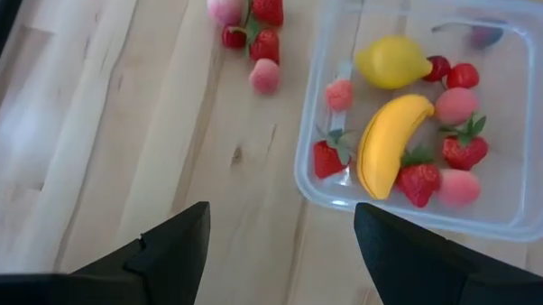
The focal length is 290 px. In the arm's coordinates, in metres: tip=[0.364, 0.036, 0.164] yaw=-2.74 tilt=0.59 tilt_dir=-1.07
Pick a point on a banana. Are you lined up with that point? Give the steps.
Banana: pixel (401, 115)
Where the gripper would land: (280, 226)
Gap right in the image: about 0.100 m
Gap up in the image: about 0.087 m
Image right, in the arm's axes = (cos(yaw), sin(yaw)) = (cos(-2.74), sin(-2.74)) = (-0.920, -0.391)
Image up, in the arm's axes = (-sin(yaw), cos(yaw)) = (0.391, -0.920)
Move = gap right * image right + gap up * image up = 0.100 * (-0.920, -0.391) + 0.087 * (0.391, -0.920) = (-0.058, -0.119) m
Target = tip + move = (0.364, 0.036) + (-0.058, -0.119) = (0.306, -0.083) m
Length of the move = sqrt((-0.058)^2 + (-0.119)^2) = 0.132 m
Lined up (within 0.02 m)? 0.132 >= 0.02, so no
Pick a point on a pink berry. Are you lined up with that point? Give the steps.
Pink berry: pixel (265, 74)
Where the gripper would land: (280, 226)
Gap right in the image: about -0.010 m
Gap up in the image: about 0.132 m
Image right, in the arm's axes = (cos(yaw), sin(yaw)) = (cos(-2.74), sin(-2.74)) = (-0.920, -0.391)
Image up, in the arm's axes = (-sin(yaw), cos(yaw)) = (0.391, -0.920)
Move = gap right * image right + gap up * image up = -0.010 * (-0.920, -0.391) + 0.132 * (0.391, -0.920) = (0.061, -0.118) m
Target = tip + move = (0.364, 0.036) + (0.061, -0.118) = (0.425, -0.082) m
Length of the move = sqrt(0.061^2 + (-0.118)^2) = 0.133 m
Lined up (within 0.02 m)? 0.133 >= 0.02, so no
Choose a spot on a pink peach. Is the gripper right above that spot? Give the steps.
Pink peach: pixel (457, 101)
Where the gripper would land: (280, 226)
Gap right in the image: about 0.149 m
Gap up in the image: about 0.100 m
Image right, in the arm's axes = (cos(yaw), sin(yaw)) = (cos(-2.74), sin(-2.74)) = (-0.920, -0.391)
Image up, in the arm's axes = (-sin(yaw), cos(yaw)) = (0.391, -0.920)
Move = gap right * image right + gap up * image up = 0.149 * (-0.920, -0.391) + 0.100 * (0.391, -0.920) = (-0.098, -0.150) m
Target = tip + move = (0.364, 0.036) + (-0.098, -0.150) = (0.266, -0.114) m
Length of the move = sqrt((-0.098)^2 + (-0.150)^2) = 0.179 m
Lined up (within 0.02 m)? 0.179 >= 0.02, so no
